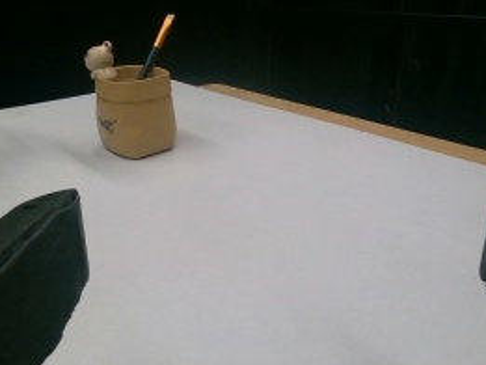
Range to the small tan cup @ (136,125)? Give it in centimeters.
38.4 cm
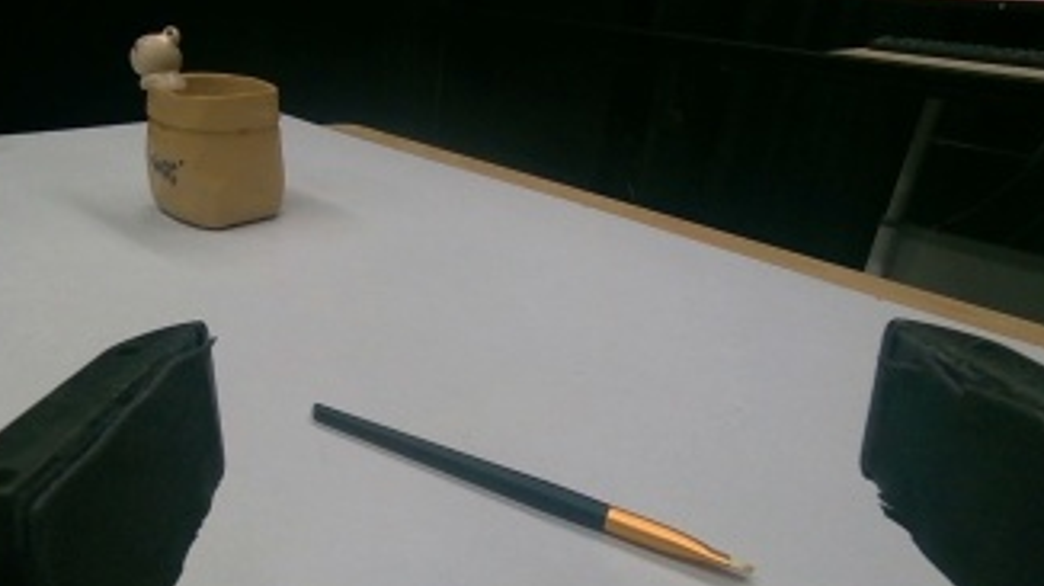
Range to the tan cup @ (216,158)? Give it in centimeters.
39.0 cm
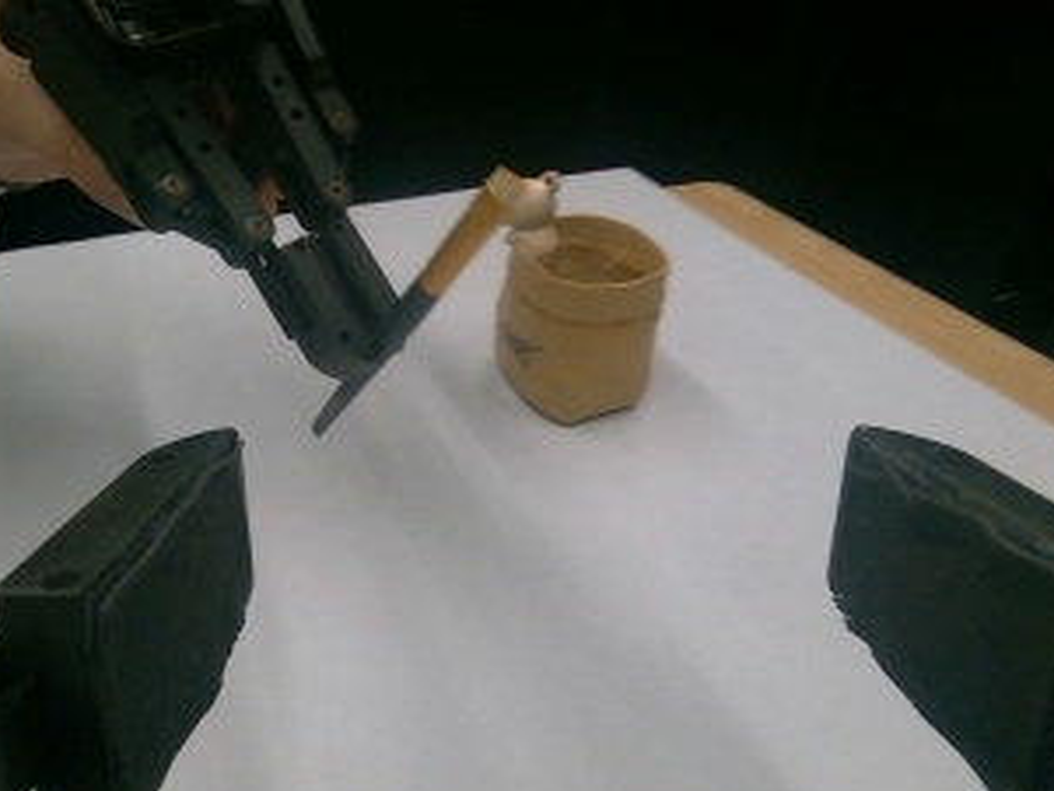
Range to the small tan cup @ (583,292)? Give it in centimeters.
32.6 cm
